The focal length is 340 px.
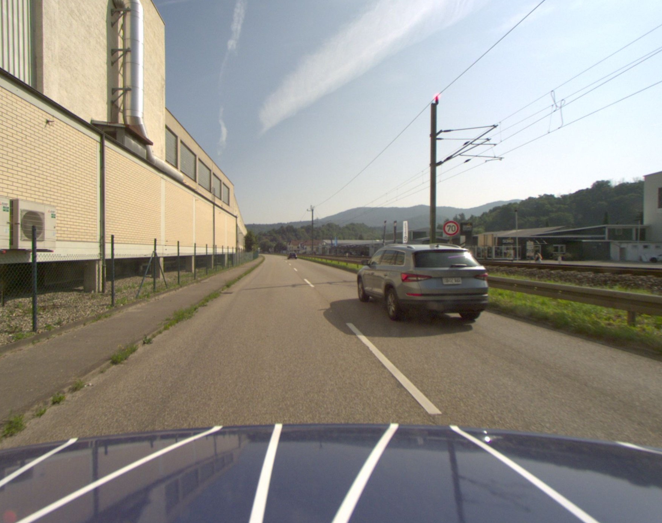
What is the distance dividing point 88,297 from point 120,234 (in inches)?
94.5

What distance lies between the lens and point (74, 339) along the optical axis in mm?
5846

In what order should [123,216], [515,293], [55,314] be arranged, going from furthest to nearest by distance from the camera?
[123,216]
[55,314]
[515,293]

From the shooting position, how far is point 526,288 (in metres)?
5.23

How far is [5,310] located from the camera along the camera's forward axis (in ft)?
22.3

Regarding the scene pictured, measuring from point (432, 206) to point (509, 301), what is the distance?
51.9 feet

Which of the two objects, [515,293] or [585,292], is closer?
[515,293]

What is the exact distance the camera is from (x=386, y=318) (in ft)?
27.7

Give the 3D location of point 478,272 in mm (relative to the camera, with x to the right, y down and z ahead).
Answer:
(2198, 161, 5723)

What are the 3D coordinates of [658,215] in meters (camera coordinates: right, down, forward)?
(51.65, -7.47, 64.16)

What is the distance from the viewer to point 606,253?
2415 inches

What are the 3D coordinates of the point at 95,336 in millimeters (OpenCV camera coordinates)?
(-4637, 1477, 6086)

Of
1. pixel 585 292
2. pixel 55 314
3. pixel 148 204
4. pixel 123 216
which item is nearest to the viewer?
pixel 55 314

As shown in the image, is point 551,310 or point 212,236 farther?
point 212,236

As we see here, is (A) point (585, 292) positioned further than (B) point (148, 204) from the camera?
No

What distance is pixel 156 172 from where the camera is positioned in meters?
13.5

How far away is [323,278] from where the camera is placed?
2169 centimetres

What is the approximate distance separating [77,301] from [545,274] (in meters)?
17.0

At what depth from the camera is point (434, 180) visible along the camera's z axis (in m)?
20.2

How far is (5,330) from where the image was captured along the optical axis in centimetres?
538

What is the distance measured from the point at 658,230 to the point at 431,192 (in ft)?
210

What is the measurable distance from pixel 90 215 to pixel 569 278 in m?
16.1

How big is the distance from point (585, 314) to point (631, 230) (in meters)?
73.4
